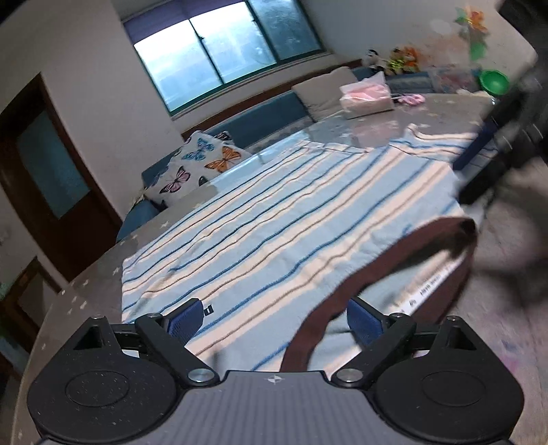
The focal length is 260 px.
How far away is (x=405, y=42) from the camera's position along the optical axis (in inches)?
59.30

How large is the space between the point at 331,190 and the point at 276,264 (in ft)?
0.414

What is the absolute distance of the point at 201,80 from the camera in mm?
2220

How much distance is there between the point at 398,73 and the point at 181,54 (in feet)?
7.166

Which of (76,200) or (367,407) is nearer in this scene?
(367,407)

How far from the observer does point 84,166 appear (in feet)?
5.052

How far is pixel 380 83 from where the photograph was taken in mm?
487

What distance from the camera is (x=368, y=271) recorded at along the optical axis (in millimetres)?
168

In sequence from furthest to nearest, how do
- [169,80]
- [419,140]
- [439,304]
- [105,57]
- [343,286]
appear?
[169,80], [105,57], [419,140], [343,286], [439,304]

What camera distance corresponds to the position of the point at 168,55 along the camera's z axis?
1.969m

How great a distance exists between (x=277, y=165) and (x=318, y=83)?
68.64 inches

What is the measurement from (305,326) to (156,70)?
2896 millimetres

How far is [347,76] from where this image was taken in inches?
69.27

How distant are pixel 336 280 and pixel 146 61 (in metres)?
2.927

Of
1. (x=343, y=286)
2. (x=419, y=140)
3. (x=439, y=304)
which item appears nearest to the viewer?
(x=439, y=304)

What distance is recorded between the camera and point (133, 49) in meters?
1.344

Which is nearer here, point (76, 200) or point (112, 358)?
point (112, 358)

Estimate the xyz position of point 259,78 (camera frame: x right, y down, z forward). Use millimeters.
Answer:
(-165, -1709, 2254)

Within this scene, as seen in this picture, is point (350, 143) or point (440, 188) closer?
point (440, 188)

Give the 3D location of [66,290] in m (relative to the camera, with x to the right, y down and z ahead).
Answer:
(-0.550, 0.129, 0.495)

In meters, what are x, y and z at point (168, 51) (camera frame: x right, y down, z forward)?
(-1.125, -2.006, 1.939)

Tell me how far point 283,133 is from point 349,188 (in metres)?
1.801

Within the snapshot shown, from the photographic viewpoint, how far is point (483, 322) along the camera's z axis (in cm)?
10.3
